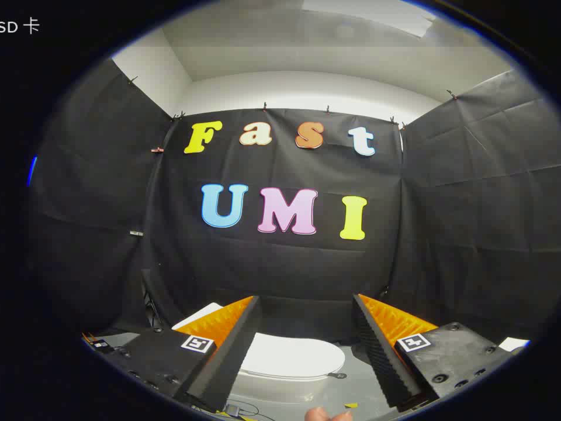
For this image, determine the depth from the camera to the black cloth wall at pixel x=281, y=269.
1059 millimeters
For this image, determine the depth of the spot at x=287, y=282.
1040 millimeters
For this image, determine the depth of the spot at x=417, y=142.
983 millimeters
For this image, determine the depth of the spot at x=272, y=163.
1215 millimeters
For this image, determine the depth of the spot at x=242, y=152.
1250 millimeters
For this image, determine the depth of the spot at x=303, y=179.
1178 millimeters
